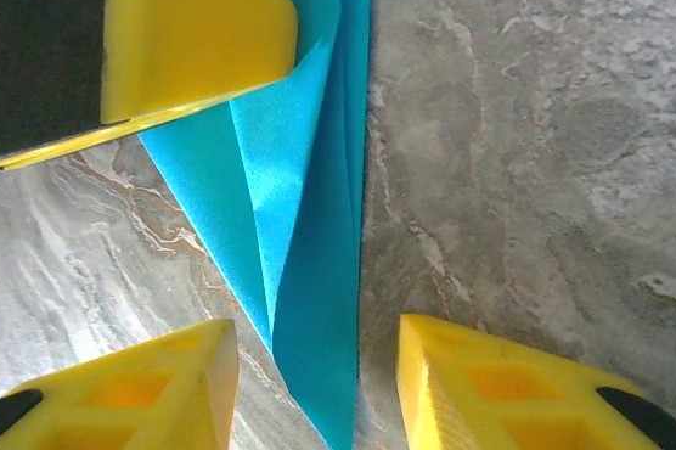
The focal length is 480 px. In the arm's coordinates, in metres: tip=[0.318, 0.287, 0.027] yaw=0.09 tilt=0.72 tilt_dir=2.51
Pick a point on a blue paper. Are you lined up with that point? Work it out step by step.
Blue paper: pixel (262, 170)
Where the gripper would land if lowered vertically: (342, 326)
Gap right in the picture ~ -0.016 m
Gap up in the picture ~ 0.033 m
Picture right, in the arm's axes = (cos(yaw), sin(yaw)) = (cos(0.09), sin(0.09)) = (0.996, 0.090)
Picture up, in the arm's axes = (-sin(yaw), cos(yaw)) = (-0.090, 0.996)
Move = gap right * picture right + gap up * picture up = -0.016 * (0.996, 0.090) + 0.033 * (-0.090, 0.996) = (-0.019, 0.031) m
Goal = tip + move = (0.318, 0.287) + (-0.019, 0.031) = (0.299, 0.318) m
Length of the move = sqrt((-0.019)**2 + 0.031**2) = 0.036 m
Lined up (within 0.02 m)? 0.036 >= 0.02, so no
